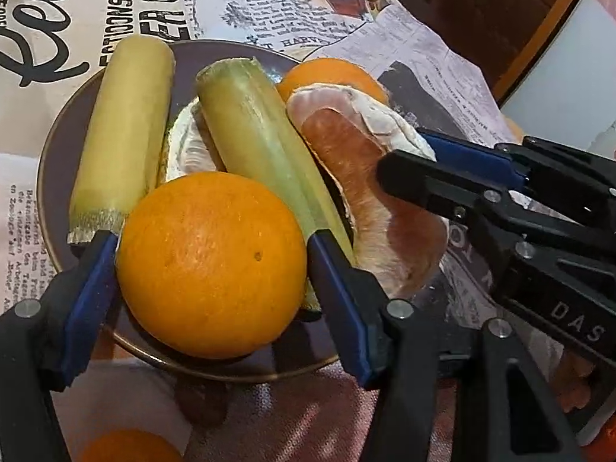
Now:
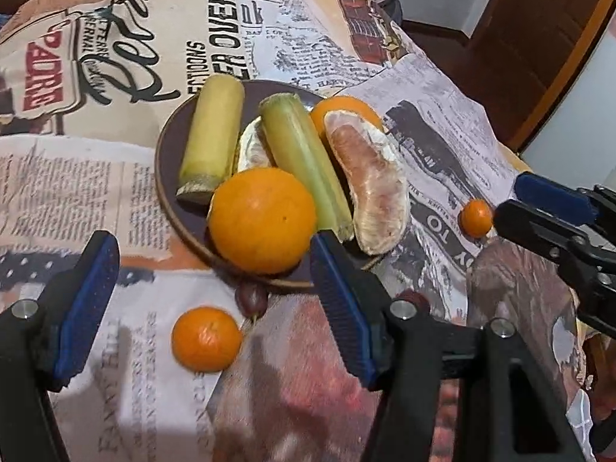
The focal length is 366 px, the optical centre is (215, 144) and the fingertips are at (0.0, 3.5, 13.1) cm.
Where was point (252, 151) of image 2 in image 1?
[189, 153]
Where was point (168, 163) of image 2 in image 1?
[56, 184]
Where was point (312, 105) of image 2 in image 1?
[279, 74]
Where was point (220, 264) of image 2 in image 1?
[141, 353]
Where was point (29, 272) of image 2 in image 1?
out of view
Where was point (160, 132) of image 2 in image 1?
[50, 129]
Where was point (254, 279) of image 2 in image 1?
[197, 375]
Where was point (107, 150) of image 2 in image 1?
out of view
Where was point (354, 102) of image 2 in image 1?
[342, 67]
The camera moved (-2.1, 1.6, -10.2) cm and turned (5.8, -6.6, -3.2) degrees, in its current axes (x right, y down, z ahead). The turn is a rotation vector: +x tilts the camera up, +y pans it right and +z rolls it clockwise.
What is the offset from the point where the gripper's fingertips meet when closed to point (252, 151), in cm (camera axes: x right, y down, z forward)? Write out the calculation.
Match in image 1: (189, 153)
Lens distortion: small
With the camera's turn undone = (189, 153) rotated by (-5.8, 6.6, 3.2) degrees = (230, 190)
Disparity in y = 190 - 151 = 39 px
Pixels from centre = 190 - 144 = 46 px
Depth = (focal length * move down - pixels from centre * move ahead) / disparity = (366 * 1.6 - 46 * (-10.2)) / 39 = (585.6 - (-469.2)) / 39 = 1054.8 / 39 = 27.0 cm
Right of the camera = (x - centre x) * depth / focal length = (252 - 215) * 27.0 / 366 = 2.7 cm
Down from the camera = (y - centre y) * depth / focal length = (151 - 144) * 27.0 / 366 = 0.5 cm
Offset = (right, down, depth) - fingertips = (2.7, 0.5, 27.0) - (0.0, 3.5, 13.1) = (2.7, -3.0, 13.9) cm
Between the fingers? no
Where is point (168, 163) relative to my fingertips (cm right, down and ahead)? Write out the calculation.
Match in image 1: (56, 184)
Lens distortion: too large to triangulate
Depth by eye ~ 25.7 cm
Right of the camera = (x - centre x) * depth / focal length = (168 - 215) * 25.7 / 366 = -3.3 cm
Down from the camera = (y - centre y) * depth / focal length = (163 - 144) * 25.7 / 366 = 1.3 cm
Offset = (right, down, depth) - fingertips = (-3.3, 1.3, 25.7) - (0.0, 3.5, 13.1) = (-3.3, -2.2, 12.6) cm
Between the fingers? no
